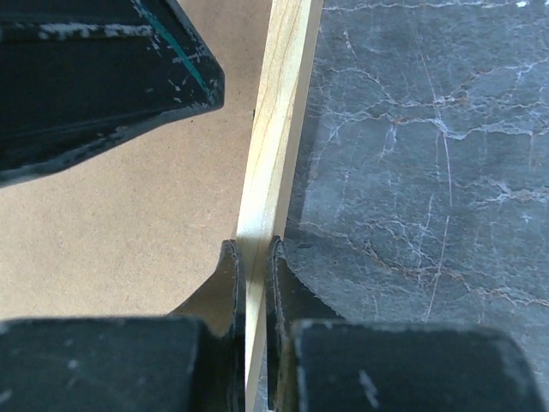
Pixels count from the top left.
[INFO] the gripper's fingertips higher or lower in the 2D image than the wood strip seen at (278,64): lower
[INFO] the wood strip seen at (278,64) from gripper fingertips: 3 in
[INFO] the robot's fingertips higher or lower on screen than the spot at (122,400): higher
